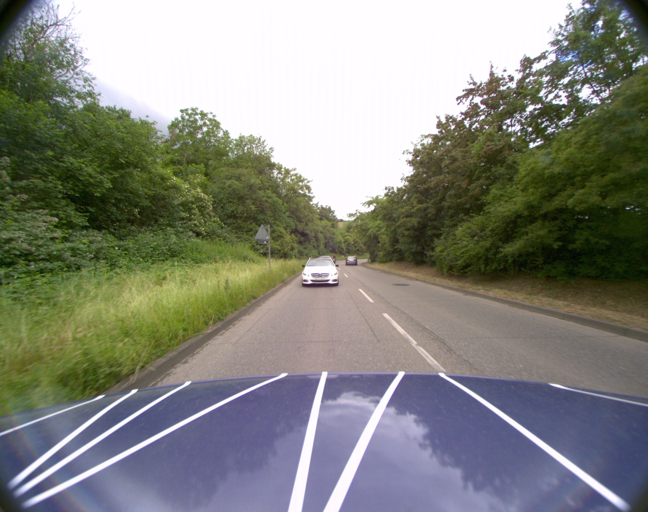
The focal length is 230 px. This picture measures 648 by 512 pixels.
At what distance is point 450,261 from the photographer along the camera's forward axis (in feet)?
37.1

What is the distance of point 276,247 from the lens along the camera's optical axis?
2312cm

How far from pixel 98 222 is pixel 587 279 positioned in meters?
21.1

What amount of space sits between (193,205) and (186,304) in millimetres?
17244

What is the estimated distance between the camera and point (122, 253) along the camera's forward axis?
11.2 metres

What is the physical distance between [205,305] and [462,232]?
1034cm

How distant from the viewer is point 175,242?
49.8ft

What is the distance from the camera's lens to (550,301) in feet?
22.0

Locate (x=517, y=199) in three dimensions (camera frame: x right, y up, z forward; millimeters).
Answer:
(6950, 2133, 8223)

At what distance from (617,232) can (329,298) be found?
25.0 feet

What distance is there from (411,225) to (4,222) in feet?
58.5

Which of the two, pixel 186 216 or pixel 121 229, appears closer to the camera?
pixel 121 229

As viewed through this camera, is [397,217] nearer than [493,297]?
No

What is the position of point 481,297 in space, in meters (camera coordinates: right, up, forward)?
(5.12, -1.28, 7.46)

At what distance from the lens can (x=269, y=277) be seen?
1048cm

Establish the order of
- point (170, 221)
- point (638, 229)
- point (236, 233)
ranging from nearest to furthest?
point (638, 229) → point (170, 221) → point (236, 233)

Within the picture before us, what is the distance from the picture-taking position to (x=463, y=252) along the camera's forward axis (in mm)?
9857

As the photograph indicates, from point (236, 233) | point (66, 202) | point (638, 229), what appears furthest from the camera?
point (236, 233)

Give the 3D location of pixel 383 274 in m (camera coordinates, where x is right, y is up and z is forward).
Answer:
(4.78, -1.30, 18.71)

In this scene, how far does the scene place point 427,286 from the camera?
1124cm

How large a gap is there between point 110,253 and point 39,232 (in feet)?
9.13

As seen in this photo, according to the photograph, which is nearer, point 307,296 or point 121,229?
point 307,296

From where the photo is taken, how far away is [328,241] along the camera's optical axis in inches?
2507
